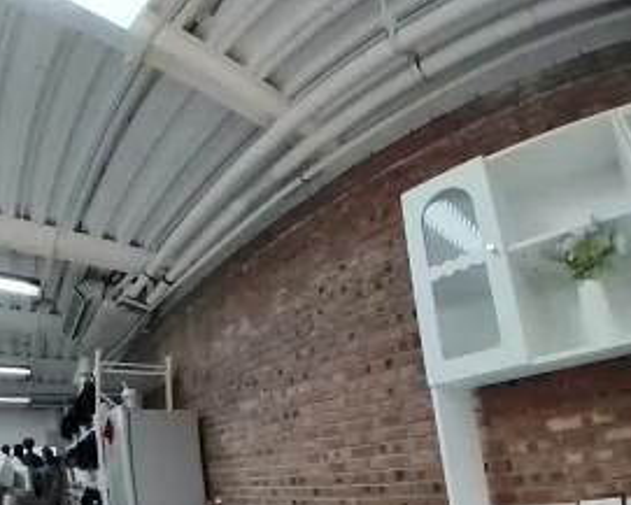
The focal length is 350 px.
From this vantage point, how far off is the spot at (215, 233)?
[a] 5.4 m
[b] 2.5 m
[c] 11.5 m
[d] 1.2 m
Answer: b
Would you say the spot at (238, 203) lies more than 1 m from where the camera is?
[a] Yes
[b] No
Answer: a
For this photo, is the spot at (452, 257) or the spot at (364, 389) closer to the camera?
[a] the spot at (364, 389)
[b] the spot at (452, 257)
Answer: b
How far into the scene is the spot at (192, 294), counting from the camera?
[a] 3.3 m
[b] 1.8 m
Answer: a
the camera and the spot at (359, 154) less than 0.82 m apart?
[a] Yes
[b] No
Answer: b
